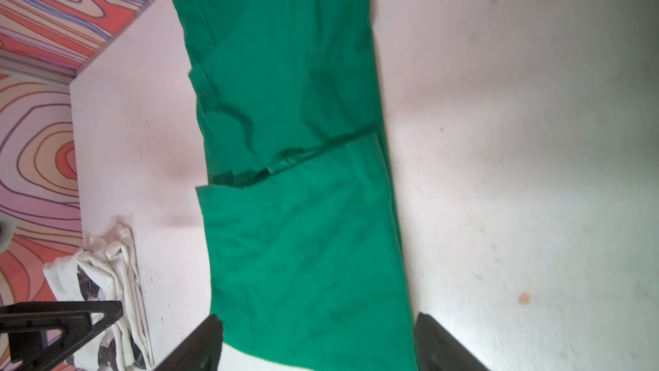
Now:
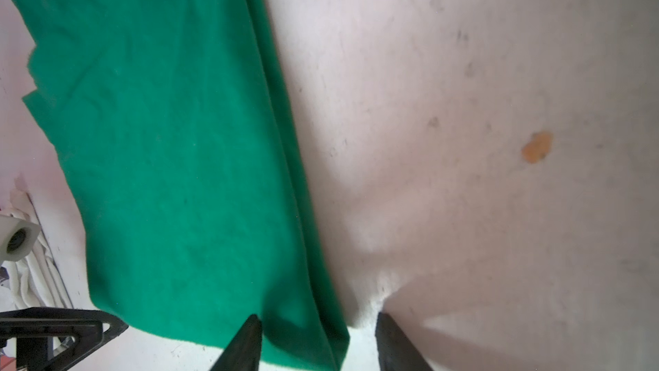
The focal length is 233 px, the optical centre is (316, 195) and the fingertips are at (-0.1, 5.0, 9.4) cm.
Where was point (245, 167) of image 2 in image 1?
[379, 279]
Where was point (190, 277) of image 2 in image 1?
[328, 328]
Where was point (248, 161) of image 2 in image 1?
[381, 276]
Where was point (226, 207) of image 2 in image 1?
[362, 294]
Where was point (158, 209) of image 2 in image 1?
[310, 285]
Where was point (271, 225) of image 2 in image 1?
[394, 311]
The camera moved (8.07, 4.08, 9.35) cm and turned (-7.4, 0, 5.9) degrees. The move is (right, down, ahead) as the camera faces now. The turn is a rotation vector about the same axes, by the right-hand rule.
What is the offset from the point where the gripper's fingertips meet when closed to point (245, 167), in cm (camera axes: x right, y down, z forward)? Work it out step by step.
Match in image 1: (379, 279)
Lens distortion: small
Without the rotation = (379, 279) rotated by (7.4, 0, -5.9) degrees = (383, 240)
Disparity in x = 383 - 245 = 138 px
Pixels from centre = 383 - 316 = 67 px
Depth = (focal length × move right - pixels from centre × move ahead) / disparity = (233 × 8.07 - 67 × 9.35) / 138 = (1880.31 - 626.45) / 138 = 1253.86 / 138 = 9.1 cm
Right of the camera = (x - centre x) × depth / focal length = (245 - 316) × 9.1 / 233 = -2.8 cm
Down from the camera = (y - centre y) × depth / focal length = (167 - 195) × 9.1 / 233 = -1.1 cm
From the fingertips = (right, down, depth) - fingertips = (-2.8, -1.1, 9.1) - (-0.1, 5.0, 9.4) = (-2.7, -6.1, -0.3) cm
Would closing now pinch that exact spot? no
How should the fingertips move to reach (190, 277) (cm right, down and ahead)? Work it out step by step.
Match in image 1: (328, 328)
Lens distortion: small
Without the rotation = (328, 328) rotated by (7.4, 0, -5.9) degrees = (339, 289)
Disparity in x = 339 - 190 = 149 px
Pixels from centre = 339 - 316 = 23 px
Depth = (focal length × move right - pixels from centre × move ahead) / disparity = (233 × 8.07 - 23 × 9.35) / 149 = (1880.31 - 215.05) / 149 = 1665.26 / 149 = 11.2 cm
Right of the camera ≈ -6.1 cm
Down from the camera ≈ 3.7 cm
From the fingertips = (right, down, depth) - fingertips = (-6.1, 3.7, 11.2) - (-0.1, 5.0, 9.4) = (-6.0, -1.3, 1.8) cm
Would closing now pinch that exact spot? no
